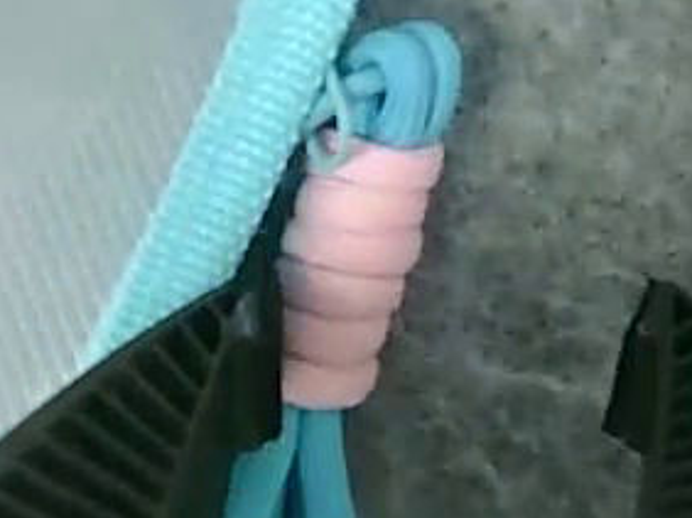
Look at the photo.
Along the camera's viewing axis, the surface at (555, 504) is 13.8 cm out.
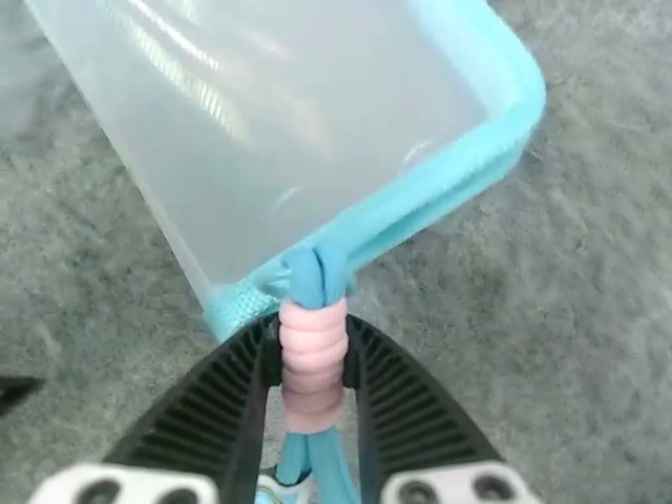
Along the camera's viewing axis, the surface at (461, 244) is 20.2 cm out.
